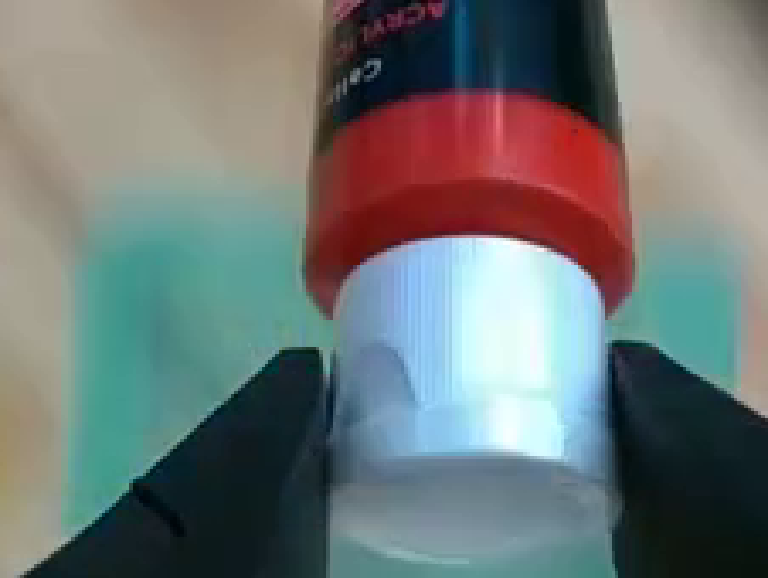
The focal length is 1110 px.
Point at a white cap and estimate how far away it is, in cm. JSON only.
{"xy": [474, 447], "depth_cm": 8.8}
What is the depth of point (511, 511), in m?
0.094
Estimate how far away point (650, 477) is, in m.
0.090
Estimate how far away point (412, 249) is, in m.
0.100
